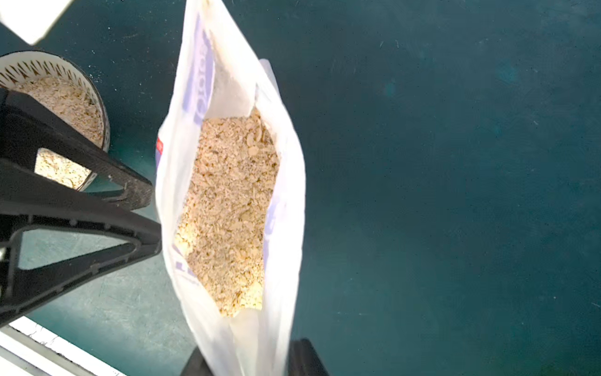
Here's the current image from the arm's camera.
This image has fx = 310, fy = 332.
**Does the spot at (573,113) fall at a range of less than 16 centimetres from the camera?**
no

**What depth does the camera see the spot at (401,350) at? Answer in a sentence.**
Seen from the camera, the spot at (401,350) lies at a depth of 31.5 centimetres.

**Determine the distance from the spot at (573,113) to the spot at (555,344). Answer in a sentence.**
The distance from the spot at (573,113) to the spot at (555,344) is 21.1 centimetres.

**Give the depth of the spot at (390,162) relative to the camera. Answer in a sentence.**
The distance from the camera to the spot at (390,162) is 32.3 centimetres.

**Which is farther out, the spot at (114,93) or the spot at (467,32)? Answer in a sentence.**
Ranking the spot at (114,93) and the spot at (467,32) by depth, the farther comes out as the spot at (467,32).

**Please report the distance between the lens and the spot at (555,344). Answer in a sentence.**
The camera depth at the spot at (555,344) is 34.9 centimetres.

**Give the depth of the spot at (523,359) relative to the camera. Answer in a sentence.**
The camera is separated from the spot at (523,359) by 34.1 centimetres.

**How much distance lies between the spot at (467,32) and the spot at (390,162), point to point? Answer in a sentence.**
Taking depth into account, the spot at (467,32) and the spot at (390,162) are 14.7 centimetres apart.

